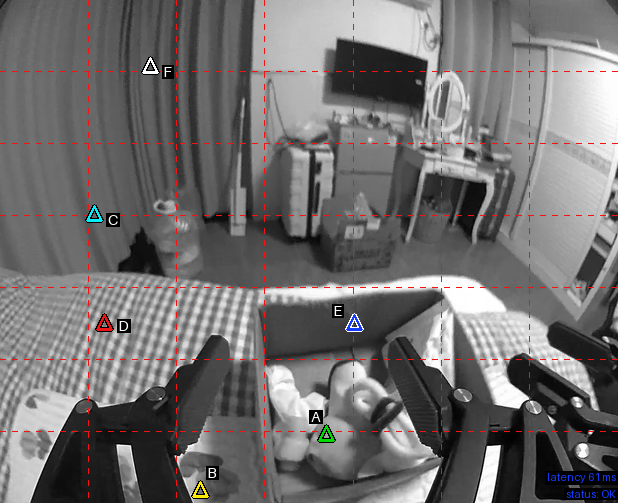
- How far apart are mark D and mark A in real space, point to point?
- Somewhere around 0.351 metres.
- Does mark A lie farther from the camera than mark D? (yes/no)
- no
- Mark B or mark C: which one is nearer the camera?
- The nearer one is mark B.
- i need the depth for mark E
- The camera is 0.290 metres from mark E.
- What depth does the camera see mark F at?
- Maybe 1.290 metres.
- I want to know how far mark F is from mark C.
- About 1.102 metres, straight-line.
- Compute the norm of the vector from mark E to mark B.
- Roughly 0.253 metres in a straight line.
